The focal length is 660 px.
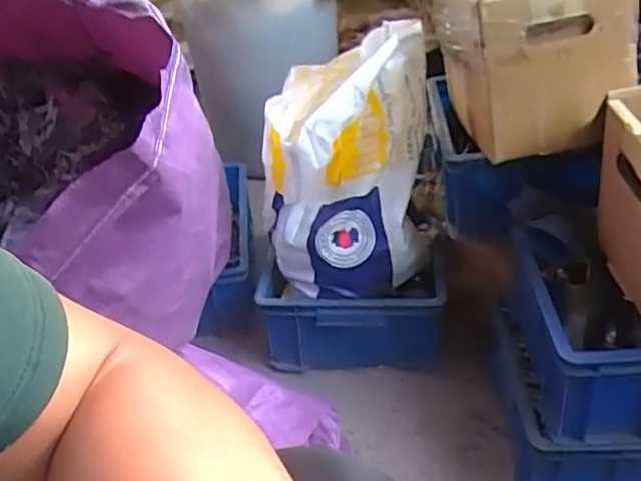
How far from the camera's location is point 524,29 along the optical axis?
2.540ft

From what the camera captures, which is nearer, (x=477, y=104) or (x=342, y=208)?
(x=477, y=104)

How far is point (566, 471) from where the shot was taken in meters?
0.777

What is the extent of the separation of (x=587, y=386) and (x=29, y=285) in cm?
60.4

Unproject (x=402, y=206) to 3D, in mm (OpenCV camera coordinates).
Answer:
(121, -50, 975)

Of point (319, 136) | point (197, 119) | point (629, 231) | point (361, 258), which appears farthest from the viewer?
point (361, 258)

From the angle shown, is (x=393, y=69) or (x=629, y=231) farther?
(x=393, y=69)

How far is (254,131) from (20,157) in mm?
700

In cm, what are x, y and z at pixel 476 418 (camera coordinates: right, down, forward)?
(22.8, 26.0, 96.4)

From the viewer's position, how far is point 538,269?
2.697ft

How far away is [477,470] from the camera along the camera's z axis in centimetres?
90.3

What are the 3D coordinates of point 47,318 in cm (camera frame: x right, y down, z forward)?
(-12.6, 3.6, 30.4)

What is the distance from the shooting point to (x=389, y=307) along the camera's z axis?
1.009m

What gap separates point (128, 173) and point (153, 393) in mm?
276

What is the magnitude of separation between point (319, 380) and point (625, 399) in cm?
45.9

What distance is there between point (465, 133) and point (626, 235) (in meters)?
0.329

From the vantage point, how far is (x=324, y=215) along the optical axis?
1.013m

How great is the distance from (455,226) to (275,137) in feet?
1.071

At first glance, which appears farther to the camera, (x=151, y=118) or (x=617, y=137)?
(x=617, y=137)

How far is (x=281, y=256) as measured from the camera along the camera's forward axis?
104.6 cm

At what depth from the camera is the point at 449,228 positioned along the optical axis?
1032 millimetres

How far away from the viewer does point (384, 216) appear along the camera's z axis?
3.166 feet

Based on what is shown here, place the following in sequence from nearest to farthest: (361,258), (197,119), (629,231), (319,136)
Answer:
(197,119), (629,231), (319,136), (361,258)
